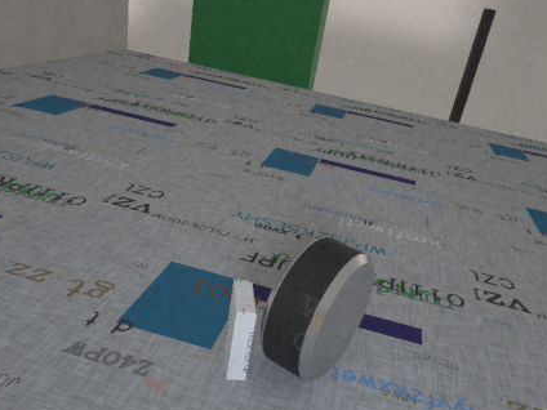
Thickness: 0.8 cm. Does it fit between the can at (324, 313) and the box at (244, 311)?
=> No.
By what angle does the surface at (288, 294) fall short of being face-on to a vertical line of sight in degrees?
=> 56 deg.
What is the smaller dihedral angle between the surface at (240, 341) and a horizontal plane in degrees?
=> 90 deg.
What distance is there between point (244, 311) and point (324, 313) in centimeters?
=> 4.6 cm.
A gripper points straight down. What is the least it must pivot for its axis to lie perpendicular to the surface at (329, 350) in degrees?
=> 90 deg.
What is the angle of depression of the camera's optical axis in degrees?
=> 24 deg.
